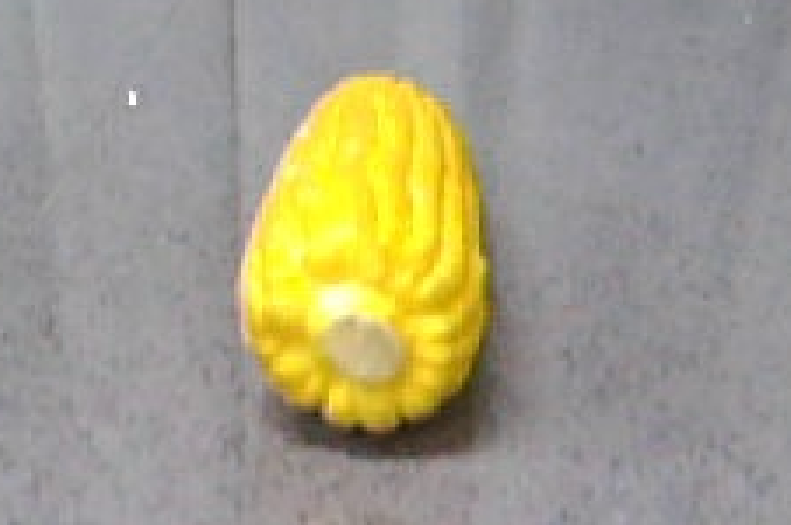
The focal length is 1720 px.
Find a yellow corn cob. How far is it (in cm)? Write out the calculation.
Location: (365, 260)
Edges: (246, 253), (484, 253)
Span in the image = 484 - 246 = 238 px
True span ~ 4.9 cm
Depth = focal length * true span / span in the image = 1720 * 4.9 / 238 = 35.4 cm
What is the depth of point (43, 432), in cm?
35.9
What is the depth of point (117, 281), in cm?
43.5
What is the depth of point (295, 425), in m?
0.36
